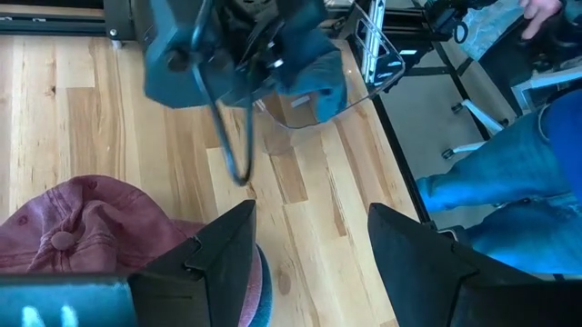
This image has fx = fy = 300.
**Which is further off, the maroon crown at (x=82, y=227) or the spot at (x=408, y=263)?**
The maroon crown at (x=82, y=227)

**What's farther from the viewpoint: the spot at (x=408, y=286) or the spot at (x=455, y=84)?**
The spot at (x=455, y=84)

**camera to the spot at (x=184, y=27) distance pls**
16.9 centimetres

